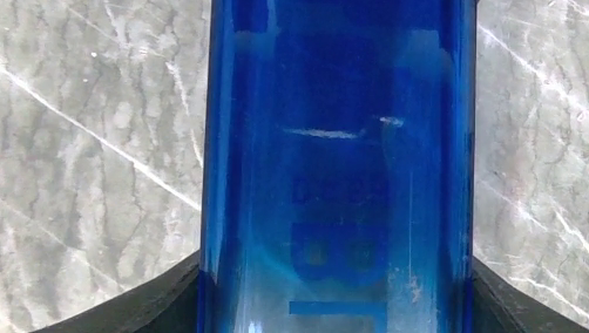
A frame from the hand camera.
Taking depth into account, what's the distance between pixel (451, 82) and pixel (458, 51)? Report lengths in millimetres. Around 8 mm.
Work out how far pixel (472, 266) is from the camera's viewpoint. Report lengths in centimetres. Around 11.2 cm.
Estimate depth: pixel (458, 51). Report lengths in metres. Around 0.112 m.
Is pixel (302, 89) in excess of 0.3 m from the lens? No.
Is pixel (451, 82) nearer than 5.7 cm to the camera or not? No.
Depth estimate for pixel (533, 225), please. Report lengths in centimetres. Around 19.8 cm.
